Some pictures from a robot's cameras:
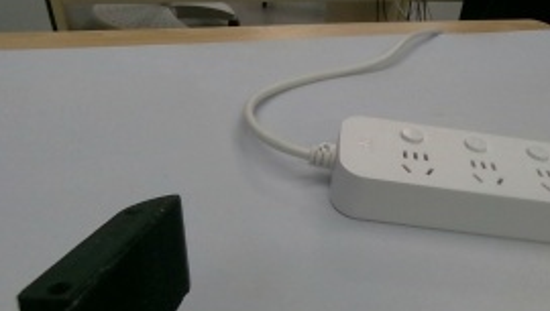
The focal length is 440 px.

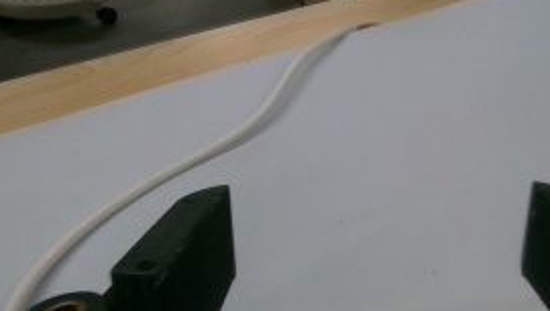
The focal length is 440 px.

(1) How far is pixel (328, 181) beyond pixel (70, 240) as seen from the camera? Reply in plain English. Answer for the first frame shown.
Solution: The depth offset of pixel (328, 181) relative to pixel (70, 240) is 4.9 cm.
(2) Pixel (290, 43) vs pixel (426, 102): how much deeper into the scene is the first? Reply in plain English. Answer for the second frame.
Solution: Along the optical axis, pixel (290, 43) lies beyond pixel (426, 102) by 9.9 cm.
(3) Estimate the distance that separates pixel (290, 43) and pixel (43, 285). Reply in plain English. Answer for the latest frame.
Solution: The estimated distance from pixel (43, 285) to pixel (290, 43) is 28.7 cm.
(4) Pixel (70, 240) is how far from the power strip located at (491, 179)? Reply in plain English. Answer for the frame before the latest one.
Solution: Between the power strip located at (491, 179) and pixel (70, 240), the distance is 22.8 cm.
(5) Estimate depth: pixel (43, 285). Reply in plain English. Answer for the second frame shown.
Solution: Measured from the camera, pixel (43, 285) is 22.7 cm away.
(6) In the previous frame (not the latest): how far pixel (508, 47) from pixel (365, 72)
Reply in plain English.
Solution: The Euclidean distance from pixel (508, 47) to pixel (365, 72) measures 22.3 cm.
